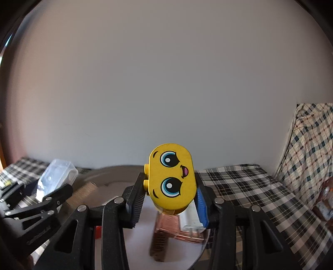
> From the camera's point of view, is the yellow face block near (172, 178) or the spot at (212, 71) farther away?
The spot at (212, 71) is more distant.
> From the camera's point of view, is the white block near (190, 218) or the spot at (204, 95) farther away?
The spot at (204, 95) is more distant.
> From the camera's point of view, is the spot at (178, 196) or the spot at (80, 106) farther away?
The spot at (80, 106) is more distant.
> From the camera's point of view, is the spot at (120, 216) or the spot at (160, 112) farther away?
The spot at (160, 112) is more distant.
> Find the distance between the spot at (185, 44) and the camera.
Somewhere near 0.284 metres.
